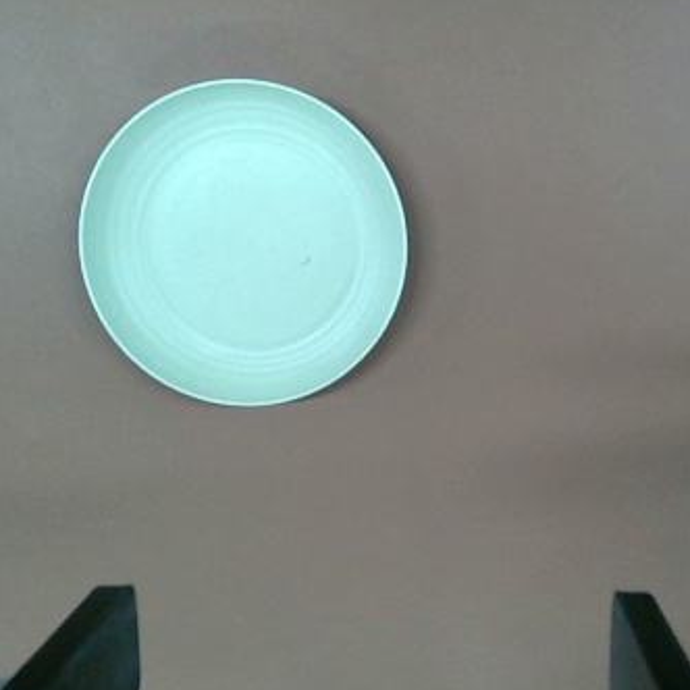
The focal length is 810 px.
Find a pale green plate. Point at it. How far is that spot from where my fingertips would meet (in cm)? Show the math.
Where the fingertips would meet: pixel (382, 607), depth ~ 16.4 cm
Pale green plate: pixel (246, 244), depth ~ 57.8 cm
Ahead = object depth - fingertip depth = 57.8 - 16.4 = 41.4 cm
Right of the fingertips ~ -12.5 cm
Down from the fingertips ~ -11.1 cm
Total distance = sqrt(ahead**2 + right**2 + down**2) = sqrt(41.4**2 + (-12.5)**2 + (-11.1)**2) = 44.6 cm
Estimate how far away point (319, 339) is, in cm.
58.8
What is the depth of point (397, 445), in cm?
61.1
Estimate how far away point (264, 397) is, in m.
0.59
